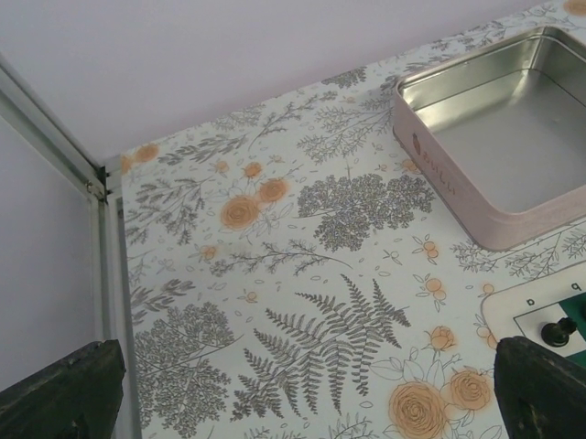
depth from camera for point [159, 301]
=> Somewhere near 365 millimeters.
Next: depth of point [50, 305] minus depth of point [527, 292].
=> That's about 56 millimeters.
is point [296, 315] closer than 140 millimeters to the camera
=> no
Tell me: point [406, 405] or point [34, 172], which is nearer the camera?
=> Point [406, 405] is nearer.
Guess how far point [68, 26] is from the lens.
=> The depth is 380 millimeters.
